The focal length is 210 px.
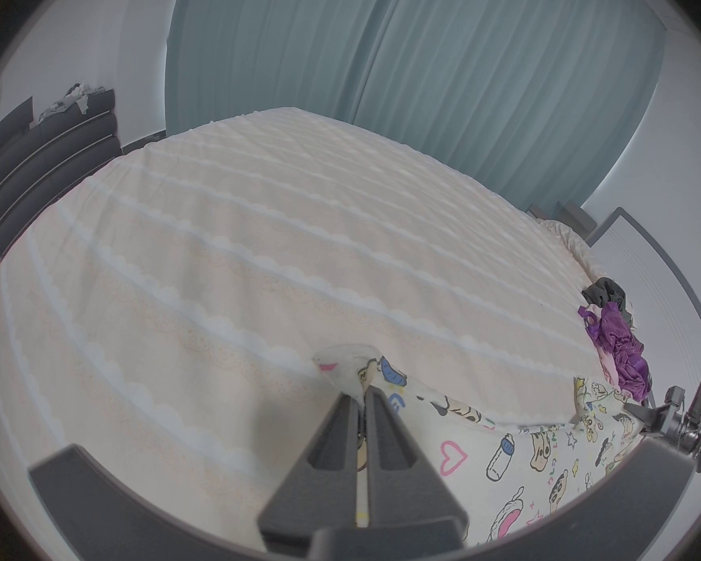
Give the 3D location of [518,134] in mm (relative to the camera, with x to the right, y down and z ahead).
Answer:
(963, -858, 827)

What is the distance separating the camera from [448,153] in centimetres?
103.0

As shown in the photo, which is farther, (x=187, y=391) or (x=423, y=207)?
(x=423, y=207)

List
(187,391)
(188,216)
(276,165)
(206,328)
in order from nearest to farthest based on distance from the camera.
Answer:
(187,391) < (206,328) < (188,216) < (276,165)

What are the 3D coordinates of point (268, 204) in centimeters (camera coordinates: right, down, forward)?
(-10.9, -10.1, 25.9)

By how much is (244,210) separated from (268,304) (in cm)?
14.2

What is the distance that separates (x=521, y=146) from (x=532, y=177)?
0.228 meters

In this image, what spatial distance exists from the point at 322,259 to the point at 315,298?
5.2 centimetres

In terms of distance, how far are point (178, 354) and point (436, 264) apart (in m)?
0.302

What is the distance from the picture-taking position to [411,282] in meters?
0.239

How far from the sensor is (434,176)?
59.7 cm

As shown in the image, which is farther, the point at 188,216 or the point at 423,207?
the point at 423,207

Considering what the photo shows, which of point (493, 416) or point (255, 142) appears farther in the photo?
point (255, 142)

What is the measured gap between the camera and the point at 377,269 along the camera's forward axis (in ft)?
0.771

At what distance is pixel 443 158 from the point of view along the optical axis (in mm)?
1057

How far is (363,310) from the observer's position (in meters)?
0.194

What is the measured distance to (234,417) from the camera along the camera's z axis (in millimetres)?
109

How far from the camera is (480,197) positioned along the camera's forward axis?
0.645m

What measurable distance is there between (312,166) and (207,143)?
254mm

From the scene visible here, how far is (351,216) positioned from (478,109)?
1216 millimetres

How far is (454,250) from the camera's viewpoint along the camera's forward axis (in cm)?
32.2

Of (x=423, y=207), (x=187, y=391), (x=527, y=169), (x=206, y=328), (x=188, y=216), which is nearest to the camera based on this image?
(x=187, y=391)

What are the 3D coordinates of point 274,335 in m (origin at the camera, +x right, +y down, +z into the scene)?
(-0.059, 0.043, 0.155)
